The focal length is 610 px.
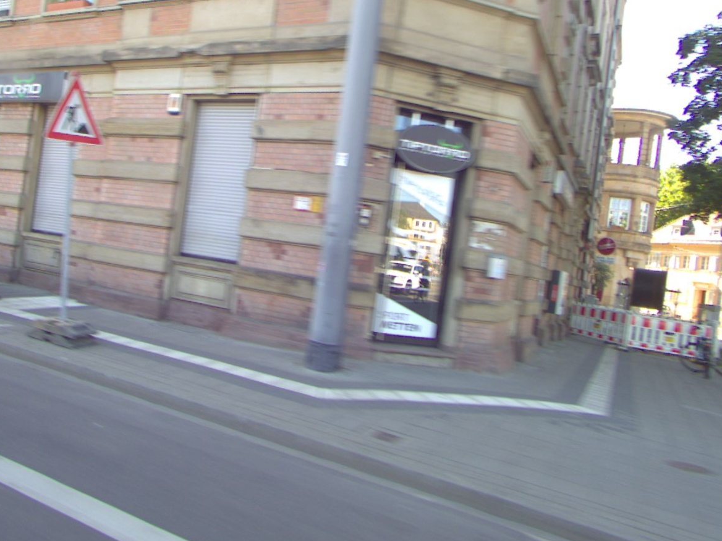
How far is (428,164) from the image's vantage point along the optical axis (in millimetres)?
8365

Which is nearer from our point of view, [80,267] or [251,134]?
[251,134]

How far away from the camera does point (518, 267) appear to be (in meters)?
9.89

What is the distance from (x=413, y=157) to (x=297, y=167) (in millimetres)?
1563

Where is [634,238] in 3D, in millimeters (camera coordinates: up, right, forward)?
(1873, 16044, 38889)

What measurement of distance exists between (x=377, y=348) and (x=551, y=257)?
863 cm

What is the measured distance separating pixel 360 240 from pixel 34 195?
6.75 meters

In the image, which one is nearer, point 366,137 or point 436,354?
point 366,137

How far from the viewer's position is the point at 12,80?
34.4 feet

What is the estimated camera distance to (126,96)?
945 centimetres

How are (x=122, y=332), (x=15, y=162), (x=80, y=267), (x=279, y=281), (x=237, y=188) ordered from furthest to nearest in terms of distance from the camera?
(x=15, y=162) > (x=80, y=267) > (x=237, y=188) > (x=279, y=281) > (x=122, y=332)

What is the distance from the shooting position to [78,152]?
10096 millimetres

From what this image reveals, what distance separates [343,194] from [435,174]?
2.15m

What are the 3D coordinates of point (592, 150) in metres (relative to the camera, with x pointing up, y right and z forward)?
(4.20, 8.23, 23.28)

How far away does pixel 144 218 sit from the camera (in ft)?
30.0

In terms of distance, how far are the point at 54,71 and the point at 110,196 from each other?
279cm

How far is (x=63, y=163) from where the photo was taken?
1056cm

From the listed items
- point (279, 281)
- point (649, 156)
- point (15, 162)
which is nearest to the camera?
point (279, 281)

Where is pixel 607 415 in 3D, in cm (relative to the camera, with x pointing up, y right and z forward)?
(-158, 276, 745)

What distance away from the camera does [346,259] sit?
7.02 meters

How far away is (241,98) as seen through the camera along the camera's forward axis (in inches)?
344

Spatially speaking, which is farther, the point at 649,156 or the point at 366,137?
the point at 649,156

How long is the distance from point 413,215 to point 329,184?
39.2ft
